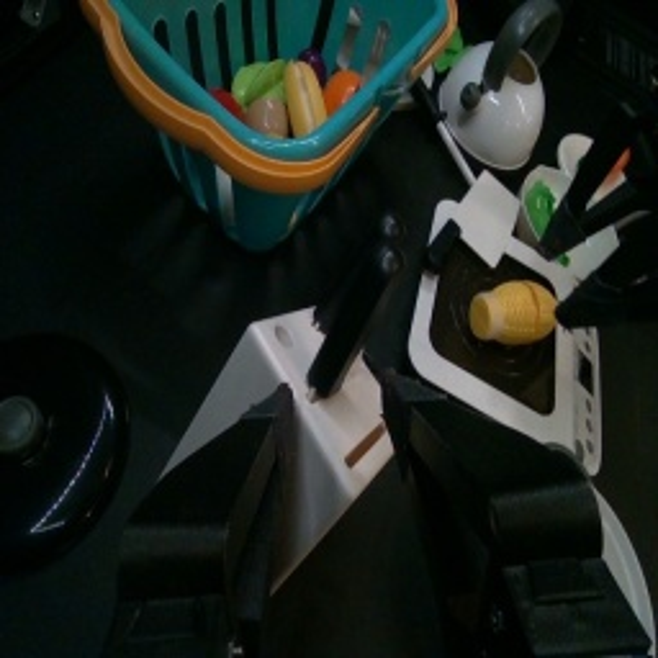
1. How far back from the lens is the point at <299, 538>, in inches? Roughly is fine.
7 inches
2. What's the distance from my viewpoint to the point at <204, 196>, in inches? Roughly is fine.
13 inches
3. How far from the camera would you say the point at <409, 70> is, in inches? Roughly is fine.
12 inches
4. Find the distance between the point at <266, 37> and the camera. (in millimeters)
431 millimeters
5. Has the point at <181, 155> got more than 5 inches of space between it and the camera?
Yes
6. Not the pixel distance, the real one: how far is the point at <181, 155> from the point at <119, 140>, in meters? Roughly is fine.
0.11 meters
